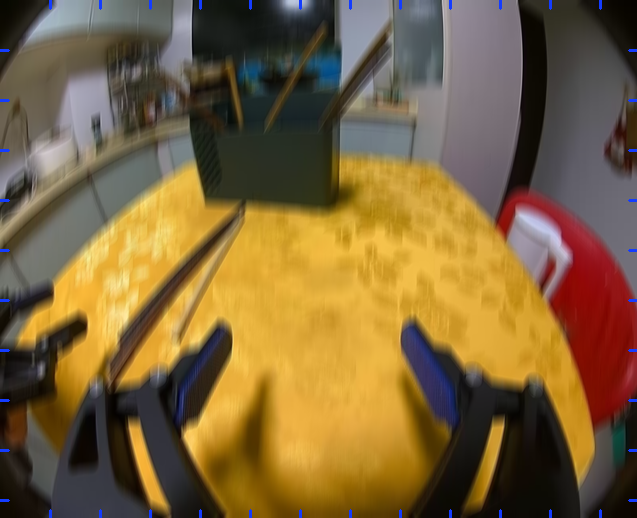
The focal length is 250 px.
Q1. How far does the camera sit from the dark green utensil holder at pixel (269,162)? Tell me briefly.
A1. Roughly 294 mm.

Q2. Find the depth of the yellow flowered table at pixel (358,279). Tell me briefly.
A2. Close to 221 mm.

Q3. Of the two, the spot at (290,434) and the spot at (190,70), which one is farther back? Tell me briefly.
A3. Probably the spot at (190,70).

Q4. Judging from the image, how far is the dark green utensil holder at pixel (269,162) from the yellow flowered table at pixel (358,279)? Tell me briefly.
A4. About 189 mm, straight-line.

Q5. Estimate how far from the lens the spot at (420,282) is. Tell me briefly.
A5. The depth is 216 mm.

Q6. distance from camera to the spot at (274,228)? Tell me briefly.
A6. The spot at (274,228) sits about 292 mm away.

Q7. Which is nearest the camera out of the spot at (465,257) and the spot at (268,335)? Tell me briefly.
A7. Closer: the spot at (268,335)

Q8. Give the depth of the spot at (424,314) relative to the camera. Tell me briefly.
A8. That's 186 mm.

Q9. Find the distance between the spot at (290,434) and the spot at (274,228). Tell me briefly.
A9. 226 mm

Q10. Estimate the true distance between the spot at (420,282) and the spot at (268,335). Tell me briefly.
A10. Somewhere around 145 mm.

